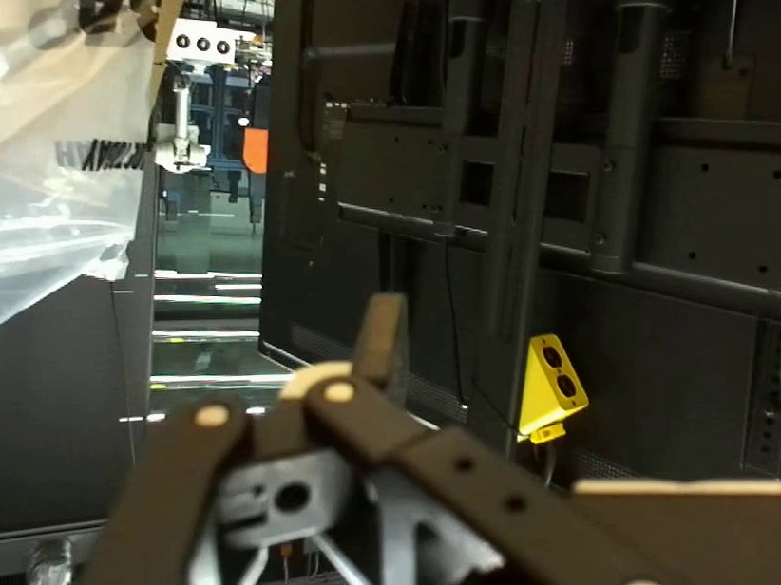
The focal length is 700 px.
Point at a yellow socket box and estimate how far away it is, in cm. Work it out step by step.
Position in the image: (552, 386)
Opposite edges: (549, 442), (562, 345)
Size in the image = sqrt((562 - 549)^2 + (442 - 345)^2) = 98 px
Real size: about 11.6 cm
Depth = focal length * real size / size in the image = 700 * 11.6 / 98 = 82.9 cm
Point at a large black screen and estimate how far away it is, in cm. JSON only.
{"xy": [714, 357], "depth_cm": 71.5}
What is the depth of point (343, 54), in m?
1.179
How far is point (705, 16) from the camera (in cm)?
72.9
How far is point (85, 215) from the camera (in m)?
0.558
